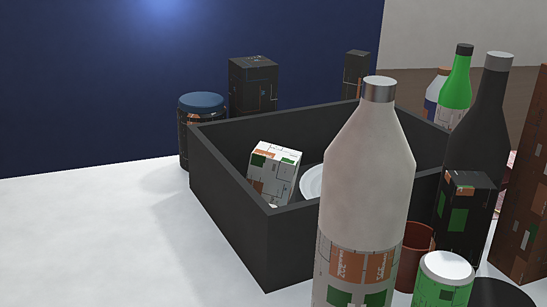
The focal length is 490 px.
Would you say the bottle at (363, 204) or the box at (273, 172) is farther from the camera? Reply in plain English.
The box is the more distant one.
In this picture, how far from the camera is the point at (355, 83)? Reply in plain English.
Somewhere near 102.0 centimetres.
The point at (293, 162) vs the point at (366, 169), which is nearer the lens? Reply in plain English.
That would be the point at (366, 169).
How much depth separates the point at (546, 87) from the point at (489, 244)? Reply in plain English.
16.6 centimetres more distance.
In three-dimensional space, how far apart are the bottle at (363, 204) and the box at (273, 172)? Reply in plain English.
Best guess: 30.3 centimetres.
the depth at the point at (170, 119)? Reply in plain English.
It's roughly 122.5 centimetres from the lens.
